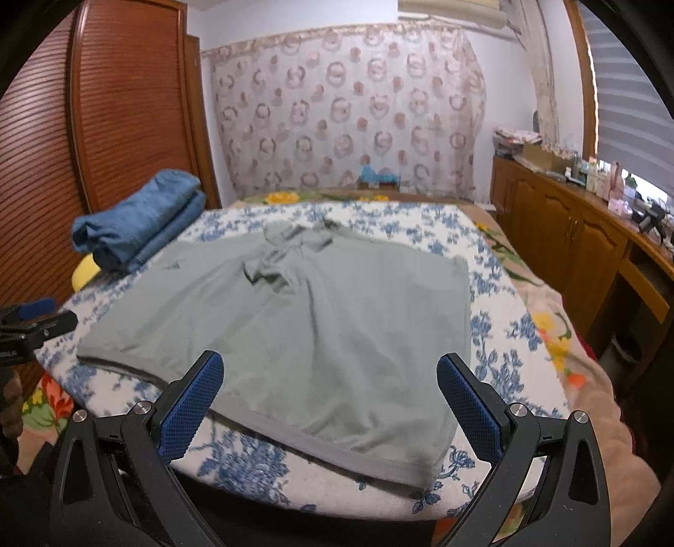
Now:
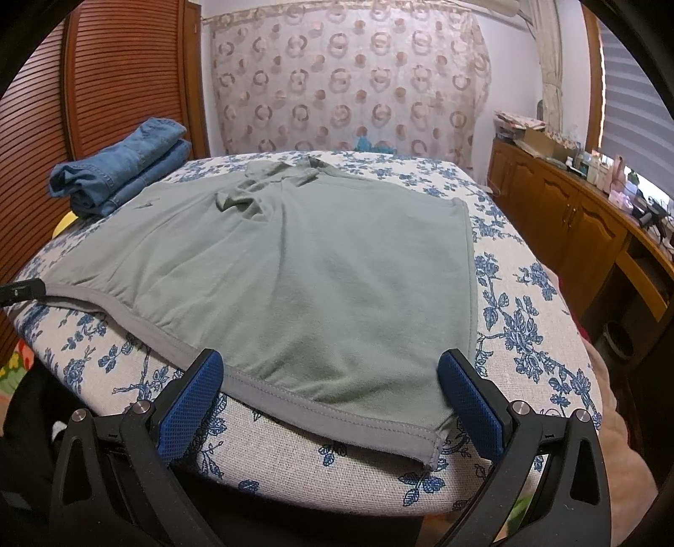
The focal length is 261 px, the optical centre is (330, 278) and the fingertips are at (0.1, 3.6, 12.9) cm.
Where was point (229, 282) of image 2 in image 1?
[274, 357]
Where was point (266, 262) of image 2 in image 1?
[302, 339]
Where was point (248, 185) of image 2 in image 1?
[272, 256]
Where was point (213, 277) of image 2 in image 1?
[259, 352]
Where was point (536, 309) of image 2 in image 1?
[521, 360]
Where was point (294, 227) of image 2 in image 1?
[320, 304]
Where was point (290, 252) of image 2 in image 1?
[320, 329]
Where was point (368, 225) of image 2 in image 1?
[382, 296]
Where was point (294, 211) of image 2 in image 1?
[317, 282]
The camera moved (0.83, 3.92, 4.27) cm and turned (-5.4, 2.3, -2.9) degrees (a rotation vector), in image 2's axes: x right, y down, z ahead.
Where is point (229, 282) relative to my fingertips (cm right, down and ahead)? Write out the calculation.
Match in image 1: (274, 357)
Lens distortion: too large to triangulate
Estimated depth ≈ 15.6 cm
Right of the camera ≈ -6.4 cm
Down from the camera ≈ 0.2 cm
From the fingertips = (right, down, depth) - fingertips = (-6.4, 0.2, 15.6) - (0.1, 3.6, 12.9) = (-6.5, -3.4, 2.7) cm
Would closing now pinch that exact spot? no
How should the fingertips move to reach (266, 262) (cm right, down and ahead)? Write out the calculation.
Match in image 1: (302, 339)
Lens distortion: small
Corrected for the turn = (302, 339) rotated by (5.4, -2.3, 2.9) degrees = (290, 312)
Disparity in y = 312 - 262 = 50 px
Pixels from centre = 312 - 278 = 34 px
Depth = (focal length * move down - pixels from centre * move ahead) / disparity = (261 * 3.92 - 34 * 4.27) / 50 = (1023.12 - 145.18) / 50 = 877.94 / 50 = 17.6 cm
Right of the camera = (x - centre x) * depth / focal length = (266 - 330) * 17.6 / 261 = -4.3 cm
Down from the camera = (y - centre y) * depth / focal length = (262 - 278) * 17.6 / 261 = -1.1 cm
From the fingertips = (right, down, depth) - fingertips = (-4.3, -1.1, 17.6) - (0.1, 3.6, 12.9) = (-4.4, -4.7, 4.7) cm
Would closing now pinch that exact spot? no
